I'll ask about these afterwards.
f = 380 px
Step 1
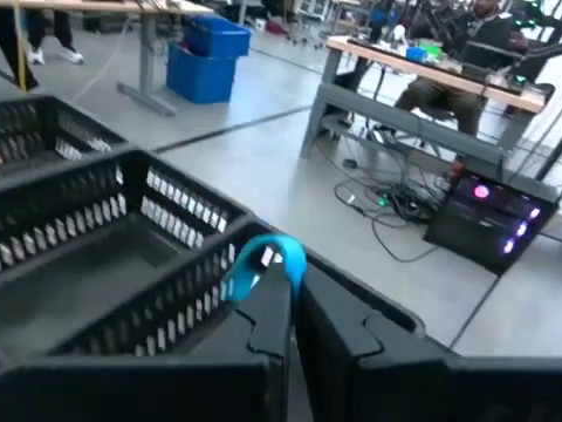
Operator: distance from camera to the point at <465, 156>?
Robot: Approx. 233.0cm.
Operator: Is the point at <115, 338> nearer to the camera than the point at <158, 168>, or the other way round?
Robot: The point at <115, 338>.
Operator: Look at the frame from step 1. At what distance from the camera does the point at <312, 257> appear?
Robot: Approx. 21.1cm.
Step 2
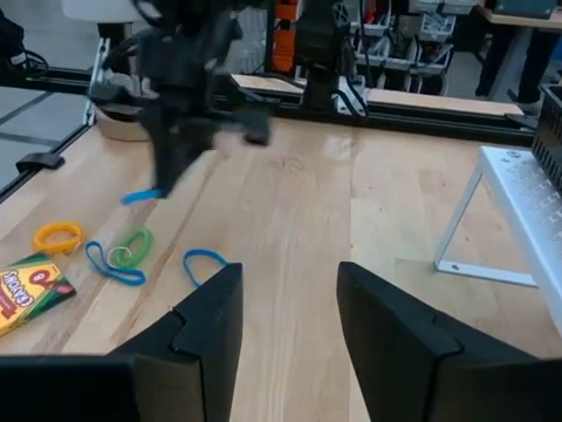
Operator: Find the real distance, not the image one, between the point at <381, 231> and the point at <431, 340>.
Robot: Approx. 40.2cm.
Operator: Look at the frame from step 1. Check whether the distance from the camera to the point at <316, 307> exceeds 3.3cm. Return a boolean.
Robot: True
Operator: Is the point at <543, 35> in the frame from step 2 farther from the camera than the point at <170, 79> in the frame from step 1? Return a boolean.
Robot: False
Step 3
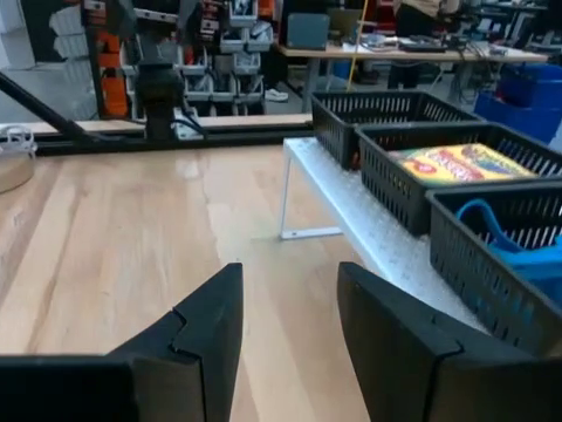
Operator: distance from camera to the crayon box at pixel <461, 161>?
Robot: Approx. 32.3cm.
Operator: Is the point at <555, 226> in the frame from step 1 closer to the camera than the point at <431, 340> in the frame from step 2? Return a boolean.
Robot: False
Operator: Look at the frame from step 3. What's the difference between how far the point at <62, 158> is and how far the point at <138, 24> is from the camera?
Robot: Approx. 18.8cm.
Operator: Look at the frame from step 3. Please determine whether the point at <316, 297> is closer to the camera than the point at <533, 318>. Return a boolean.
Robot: False
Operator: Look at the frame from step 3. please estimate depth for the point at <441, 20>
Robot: Approx. 342.3cm.
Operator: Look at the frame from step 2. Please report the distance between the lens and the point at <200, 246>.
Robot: Approx. 41.2cm.
